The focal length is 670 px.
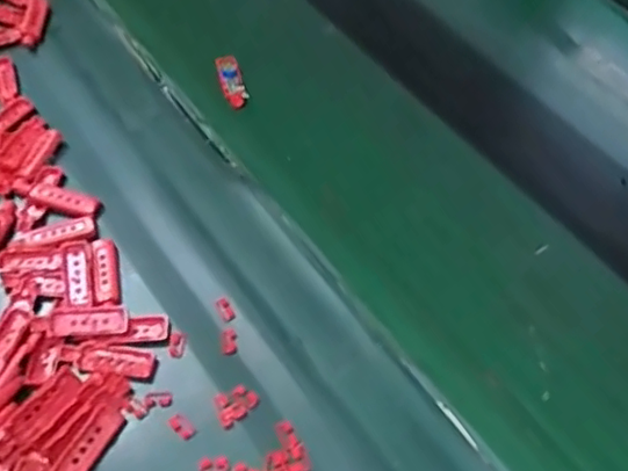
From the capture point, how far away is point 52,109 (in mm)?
528

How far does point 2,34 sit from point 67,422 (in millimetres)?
362

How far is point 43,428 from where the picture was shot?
36.5 centimetres

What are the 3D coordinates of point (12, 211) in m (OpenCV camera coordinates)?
(-0.200, -0.016, 0.460)

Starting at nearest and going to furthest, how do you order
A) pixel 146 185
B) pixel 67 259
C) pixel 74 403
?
pixel 74 403 < pixel 67 259 < pixel 146 185

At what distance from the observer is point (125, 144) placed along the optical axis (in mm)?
505

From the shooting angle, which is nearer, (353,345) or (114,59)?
(353,345)

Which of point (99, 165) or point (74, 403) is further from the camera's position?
point (99, 165)

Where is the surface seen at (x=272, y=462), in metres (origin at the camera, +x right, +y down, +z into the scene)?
(-0.022, 0.120, 0.357)

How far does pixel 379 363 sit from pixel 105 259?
0.604ft

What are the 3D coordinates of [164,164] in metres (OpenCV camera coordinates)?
(-0.107, -0.051, 0.491)

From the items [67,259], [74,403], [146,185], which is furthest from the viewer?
[146,185]

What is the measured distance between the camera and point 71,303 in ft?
1.35

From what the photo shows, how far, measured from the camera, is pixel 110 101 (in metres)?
0.52

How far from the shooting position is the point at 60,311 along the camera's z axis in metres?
0.41

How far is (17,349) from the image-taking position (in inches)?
15.40

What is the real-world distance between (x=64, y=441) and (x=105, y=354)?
55mm

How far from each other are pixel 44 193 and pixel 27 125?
0.07 meters

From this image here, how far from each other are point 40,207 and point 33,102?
0.11m

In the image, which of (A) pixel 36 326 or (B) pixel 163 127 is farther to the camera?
(B) pixel 163 127

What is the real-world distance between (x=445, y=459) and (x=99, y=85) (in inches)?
14.82

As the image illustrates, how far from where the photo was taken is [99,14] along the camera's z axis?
0.58 meters

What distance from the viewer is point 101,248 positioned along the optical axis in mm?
435
